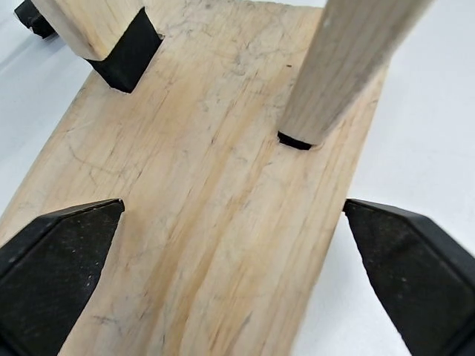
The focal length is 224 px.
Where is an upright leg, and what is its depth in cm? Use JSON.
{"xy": [349, 66], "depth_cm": 6.1}
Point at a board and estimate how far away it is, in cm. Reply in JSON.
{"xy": [208, 209], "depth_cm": 9.6}
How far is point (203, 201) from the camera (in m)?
0.097
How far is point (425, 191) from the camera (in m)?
0.103
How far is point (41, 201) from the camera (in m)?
0.108
